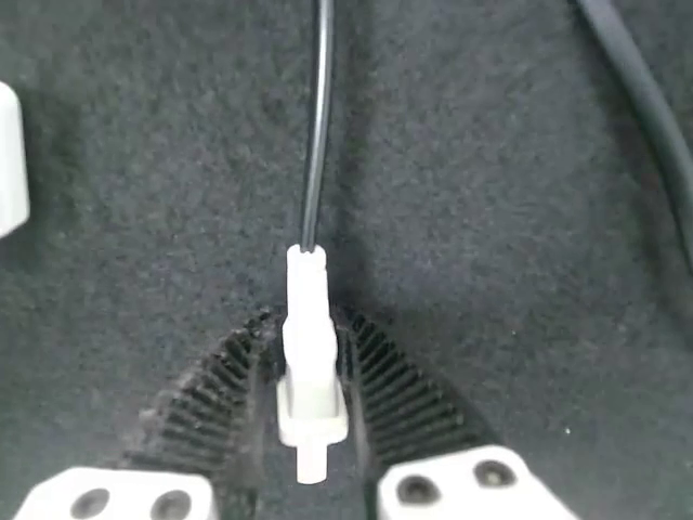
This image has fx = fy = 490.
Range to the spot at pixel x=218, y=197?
10.3 cm

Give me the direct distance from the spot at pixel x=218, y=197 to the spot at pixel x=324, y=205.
2.2 cm

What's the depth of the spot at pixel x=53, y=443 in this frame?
13.5 cm

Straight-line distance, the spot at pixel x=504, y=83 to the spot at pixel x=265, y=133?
4.6 cm

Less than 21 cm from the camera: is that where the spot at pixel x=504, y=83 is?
yes

